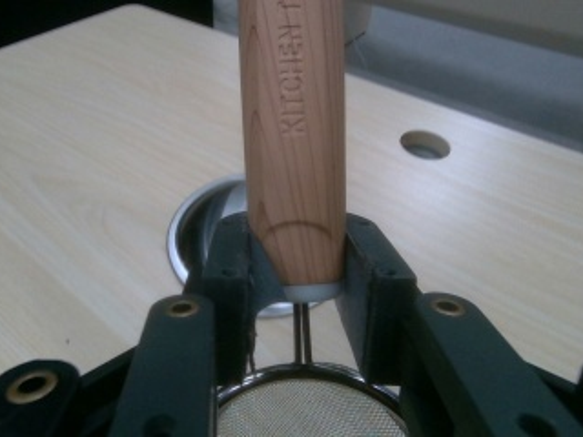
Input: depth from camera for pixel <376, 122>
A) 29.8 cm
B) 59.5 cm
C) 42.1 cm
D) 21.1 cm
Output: C)
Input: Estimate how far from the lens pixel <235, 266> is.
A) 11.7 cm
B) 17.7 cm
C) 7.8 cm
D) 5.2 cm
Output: C)
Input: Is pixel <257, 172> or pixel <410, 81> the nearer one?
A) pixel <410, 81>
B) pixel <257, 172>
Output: B)
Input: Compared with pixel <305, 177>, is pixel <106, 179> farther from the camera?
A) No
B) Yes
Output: B)
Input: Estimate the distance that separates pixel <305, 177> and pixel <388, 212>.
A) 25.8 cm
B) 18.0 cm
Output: A)
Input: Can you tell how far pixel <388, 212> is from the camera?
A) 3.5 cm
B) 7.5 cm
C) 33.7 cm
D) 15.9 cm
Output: C)
